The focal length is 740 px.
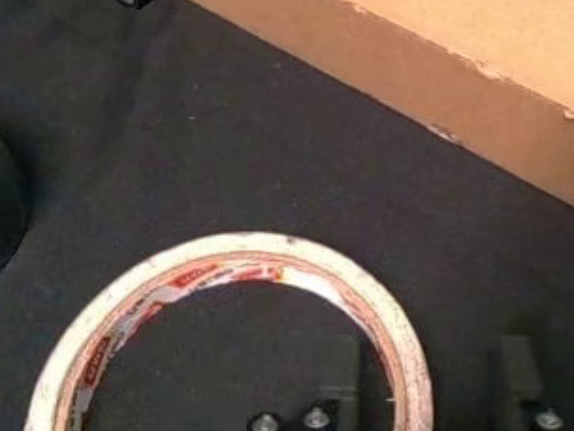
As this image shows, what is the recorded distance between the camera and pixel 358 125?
230mm

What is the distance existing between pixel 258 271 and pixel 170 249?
0.97 inches

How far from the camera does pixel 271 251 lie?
20.5 cm

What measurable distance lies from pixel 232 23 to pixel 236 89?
0.030 metres

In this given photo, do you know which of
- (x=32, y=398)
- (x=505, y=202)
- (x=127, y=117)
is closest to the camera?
(x=32, y=398)

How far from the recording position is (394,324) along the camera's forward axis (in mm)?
189

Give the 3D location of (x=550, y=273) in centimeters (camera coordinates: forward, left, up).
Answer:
(19.8, -7.2, -1.6)

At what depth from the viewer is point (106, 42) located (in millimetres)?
259

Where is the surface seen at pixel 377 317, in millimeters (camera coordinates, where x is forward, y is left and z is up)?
(191, -23, -26)

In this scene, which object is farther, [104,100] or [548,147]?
[104,100]

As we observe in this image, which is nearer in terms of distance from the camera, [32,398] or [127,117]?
[32,398]

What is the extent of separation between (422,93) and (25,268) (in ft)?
0.396

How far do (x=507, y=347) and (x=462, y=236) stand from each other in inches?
1.59

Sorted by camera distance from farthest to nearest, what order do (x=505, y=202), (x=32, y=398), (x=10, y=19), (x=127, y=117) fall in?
(x=10, y=19)
(x=127, y=117)
(x=505, y=202)
(x=32, y=398)

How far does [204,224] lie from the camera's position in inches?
8.56

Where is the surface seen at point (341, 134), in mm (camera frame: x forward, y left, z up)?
(229, -17, 25)

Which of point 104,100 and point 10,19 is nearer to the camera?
point 104,100

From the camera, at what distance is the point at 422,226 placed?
20.9cm

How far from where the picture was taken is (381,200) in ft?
0.706

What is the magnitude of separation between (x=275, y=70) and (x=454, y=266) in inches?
3.57

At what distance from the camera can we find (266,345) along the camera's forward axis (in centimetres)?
19.7

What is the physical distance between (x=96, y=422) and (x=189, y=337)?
0.028 metres

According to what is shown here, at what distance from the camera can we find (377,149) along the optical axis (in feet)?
0.738
